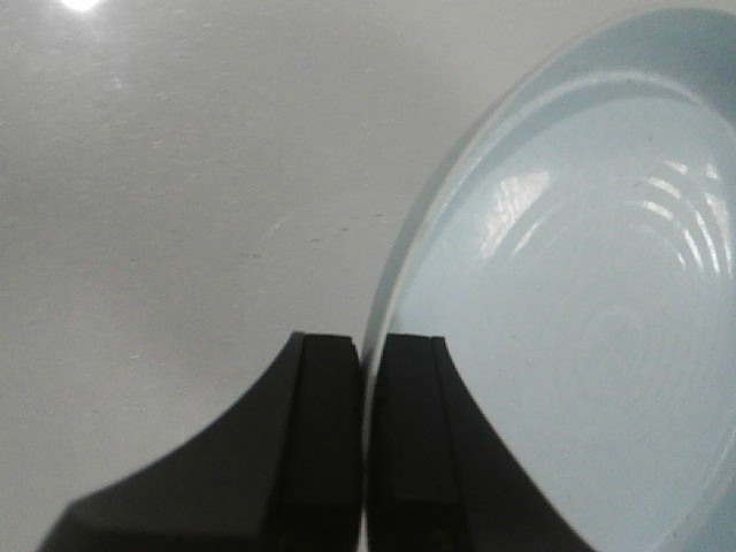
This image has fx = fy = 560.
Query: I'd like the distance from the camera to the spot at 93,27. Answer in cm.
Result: about 23.1 cm
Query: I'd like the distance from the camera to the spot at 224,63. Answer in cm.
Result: about 24.8 cm
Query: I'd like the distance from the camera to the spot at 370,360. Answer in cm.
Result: about 10.8 cm
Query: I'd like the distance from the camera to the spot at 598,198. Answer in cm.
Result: about 15.2 cm
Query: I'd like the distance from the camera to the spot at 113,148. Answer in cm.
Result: about 23.2 cm
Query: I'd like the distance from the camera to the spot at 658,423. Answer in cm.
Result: about 17.7 cm
